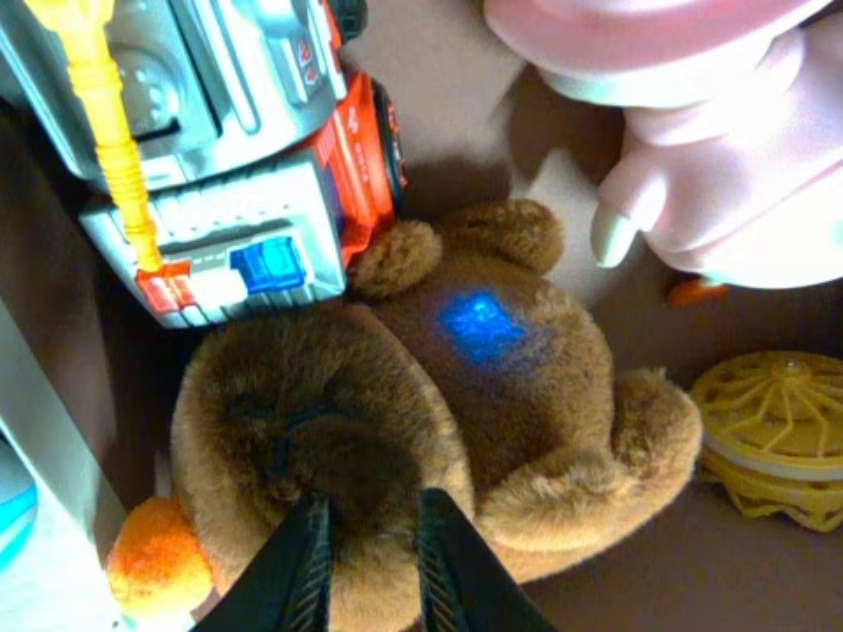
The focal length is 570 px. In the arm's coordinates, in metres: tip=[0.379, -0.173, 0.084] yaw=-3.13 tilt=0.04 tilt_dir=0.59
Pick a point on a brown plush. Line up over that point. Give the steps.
Brown plush: at (438, 385)
Where the gripper would land: (374, 518)
Gap right in the picture ≈ 0.012 m
Gap up in the picture ≈ 0.011 m
Picture right, in the arm's axes = (cos(yaw), sin(yaw)) = (cos(-3.13), sin(-3.13)) = (-1.000, -0.012)
Picture up, in the arm's axes = (-sin(yaw), cos(yaw)) = (0.012, -1.000)
Move = gap right · picture right + gap up · picture up = 0.012 · (-1.000, -0.012) + 0.011 · (0.012, -1.000) = (-0.012, -0.011) m
Target = tip + move = (0.379, -0.173) + (-0.012, -0.011) = (0.367, -0.184) m
Length of the move = √((-0.012)² + (-0.011)²) = 0.016 m
Lined up before moving (within 0.02 m)? 0.016 < 0.02, so yes
